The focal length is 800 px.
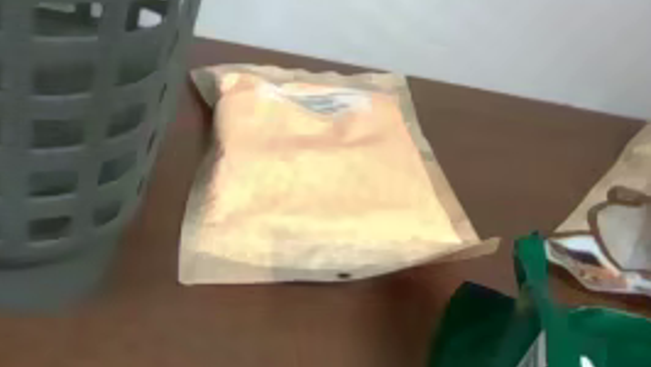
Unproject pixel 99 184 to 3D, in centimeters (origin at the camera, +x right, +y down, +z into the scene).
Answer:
(-8.7, 0.0, 30.3)

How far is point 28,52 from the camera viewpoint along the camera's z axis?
24.7 cm

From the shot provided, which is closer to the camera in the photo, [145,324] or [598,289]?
[145,324]

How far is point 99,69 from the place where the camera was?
0.862 ft

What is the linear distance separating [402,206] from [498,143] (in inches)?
6.01

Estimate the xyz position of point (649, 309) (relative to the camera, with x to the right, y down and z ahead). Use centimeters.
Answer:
(17.2, 6.6, 43.5)

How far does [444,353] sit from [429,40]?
13.19 inches

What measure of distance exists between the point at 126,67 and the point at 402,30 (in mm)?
371

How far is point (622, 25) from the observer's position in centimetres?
61.3

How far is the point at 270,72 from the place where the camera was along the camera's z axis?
1.800ft

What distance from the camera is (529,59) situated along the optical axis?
628mm

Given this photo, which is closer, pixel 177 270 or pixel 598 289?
pixel 177 270

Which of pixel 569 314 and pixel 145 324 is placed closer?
pixel 569 314

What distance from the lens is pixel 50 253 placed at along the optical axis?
1.024 feet

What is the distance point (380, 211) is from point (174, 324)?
0.14 meters

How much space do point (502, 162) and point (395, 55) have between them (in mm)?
137

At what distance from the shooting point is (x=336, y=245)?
40.6 centimetres

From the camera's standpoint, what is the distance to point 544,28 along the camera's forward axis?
2.012 ft

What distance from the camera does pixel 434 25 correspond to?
61.1 cm

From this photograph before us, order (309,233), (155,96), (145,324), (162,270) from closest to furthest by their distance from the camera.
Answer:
(155,96) → (145,324) → (162,270) → (309,233)

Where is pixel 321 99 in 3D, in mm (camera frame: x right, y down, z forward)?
(-3, -56, 521)

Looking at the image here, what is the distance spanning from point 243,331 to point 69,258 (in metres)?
0.08

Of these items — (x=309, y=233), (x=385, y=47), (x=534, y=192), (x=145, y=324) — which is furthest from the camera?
(x=385, y=47)
